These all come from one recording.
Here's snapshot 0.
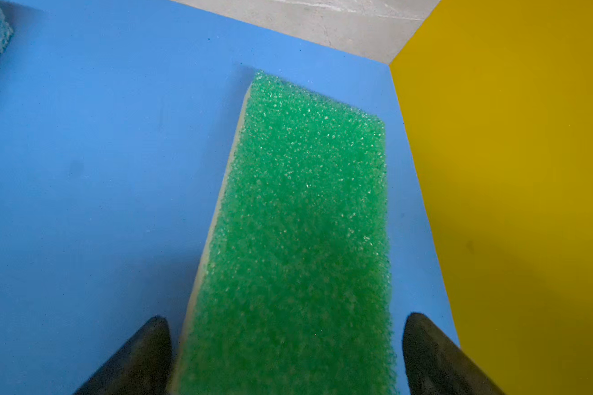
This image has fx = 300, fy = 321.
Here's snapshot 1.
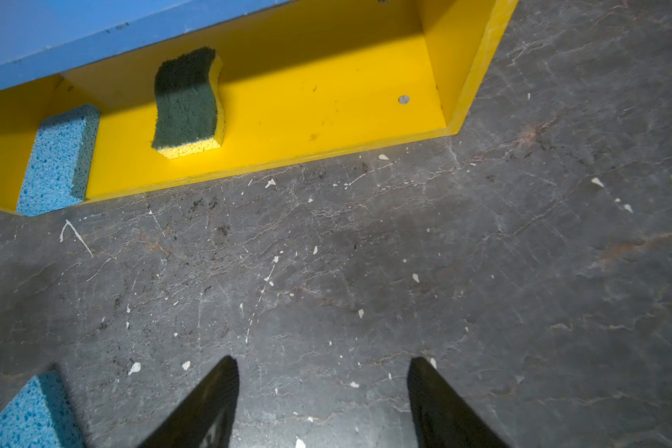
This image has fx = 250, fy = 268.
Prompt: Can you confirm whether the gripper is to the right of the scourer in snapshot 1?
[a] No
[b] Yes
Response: b

